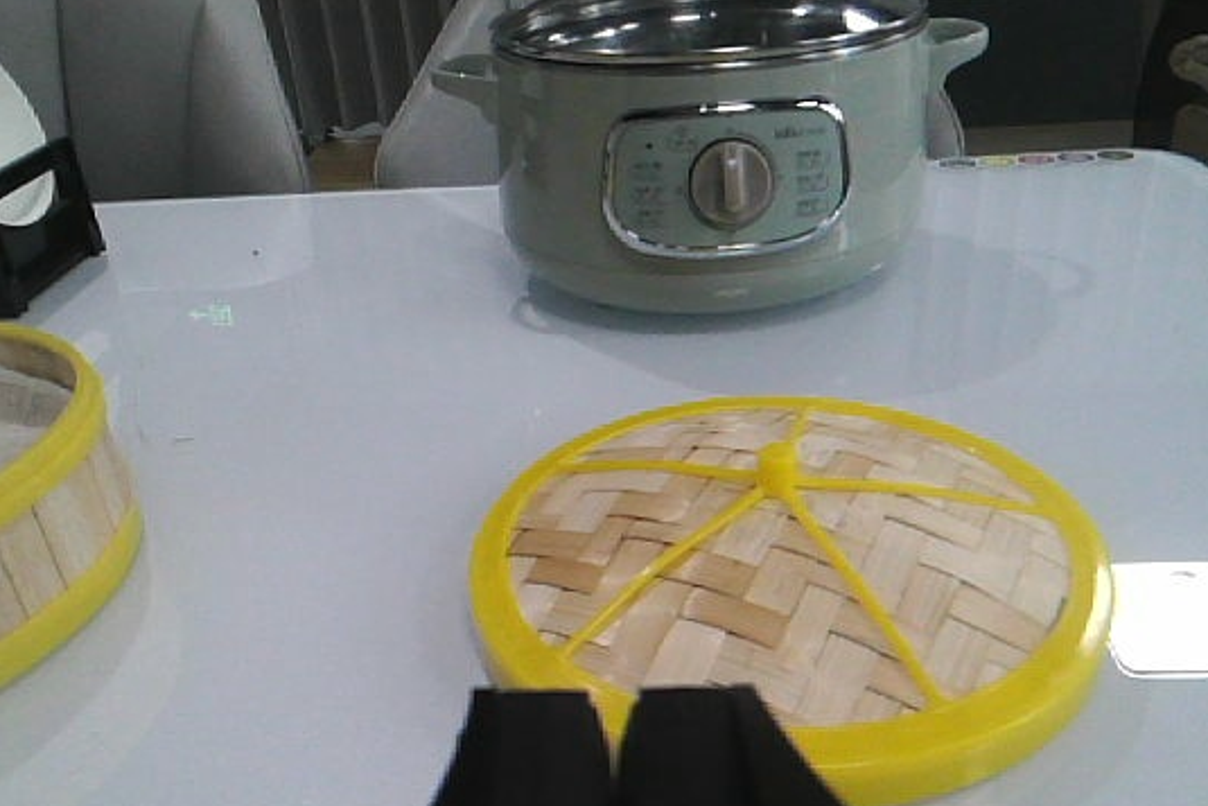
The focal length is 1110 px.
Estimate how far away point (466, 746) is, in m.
0.101
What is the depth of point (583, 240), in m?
0.575
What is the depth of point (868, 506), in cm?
37.4
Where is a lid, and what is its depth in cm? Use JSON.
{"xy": [863, 563], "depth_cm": 35.1}
